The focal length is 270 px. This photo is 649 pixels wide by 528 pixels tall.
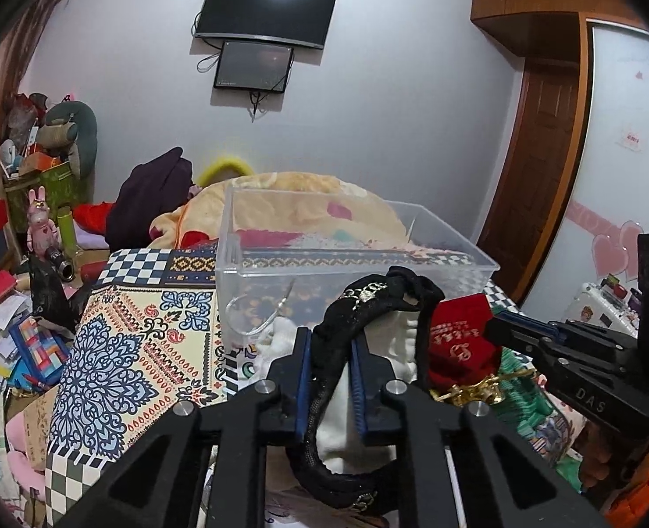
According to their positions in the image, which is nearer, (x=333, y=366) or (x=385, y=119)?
(x=333, y=366)

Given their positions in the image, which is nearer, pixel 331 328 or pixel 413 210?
pixel 331 328

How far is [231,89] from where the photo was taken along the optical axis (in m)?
1.185

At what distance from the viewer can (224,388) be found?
162mm

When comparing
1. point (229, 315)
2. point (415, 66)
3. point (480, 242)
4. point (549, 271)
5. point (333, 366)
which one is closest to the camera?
point (333, 366)

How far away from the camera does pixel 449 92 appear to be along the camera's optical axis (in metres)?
1.520

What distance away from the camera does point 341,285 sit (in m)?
0.184

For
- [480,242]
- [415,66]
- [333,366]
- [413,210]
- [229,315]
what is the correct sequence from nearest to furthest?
[333,366] → [229,315] → [413,210] → [415,66] → [480,242]

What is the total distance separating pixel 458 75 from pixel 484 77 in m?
0.304

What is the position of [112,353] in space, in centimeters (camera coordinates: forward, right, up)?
(15.5, -16.8, -6.9)

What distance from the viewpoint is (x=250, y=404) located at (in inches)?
2.77

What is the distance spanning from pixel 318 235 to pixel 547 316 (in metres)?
1.410

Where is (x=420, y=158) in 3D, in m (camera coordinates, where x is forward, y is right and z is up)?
(1.754, 0.685, 0.761)

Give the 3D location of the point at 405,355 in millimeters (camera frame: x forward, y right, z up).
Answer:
(139, 45, -50)

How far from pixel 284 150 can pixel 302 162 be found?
13.6cm

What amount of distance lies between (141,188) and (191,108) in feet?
2.757

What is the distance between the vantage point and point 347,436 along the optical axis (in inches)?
3.51

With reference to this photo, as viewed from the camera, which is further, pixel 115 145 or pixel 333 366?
pixel 115 145

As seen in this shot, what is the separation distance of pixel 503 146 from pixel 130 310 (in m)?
2.652

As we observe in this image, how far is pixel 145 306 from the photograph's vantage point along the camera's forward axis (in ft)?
0.677

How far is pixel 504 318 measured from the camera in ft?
0.489

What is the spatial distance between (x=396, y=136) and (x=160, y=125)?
4.879 feet

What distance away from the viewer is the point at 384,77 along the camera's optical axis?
4.536 feet
